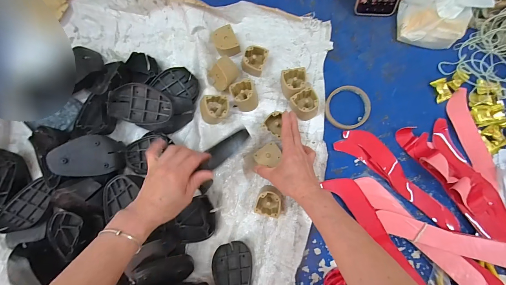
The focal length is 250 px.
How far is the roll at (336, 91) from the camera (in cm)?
49.2
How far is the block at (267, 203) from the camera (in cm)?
47.4
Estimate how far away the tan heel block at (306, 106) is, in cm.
48.3
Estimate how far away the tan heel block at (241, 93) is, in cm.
49.4
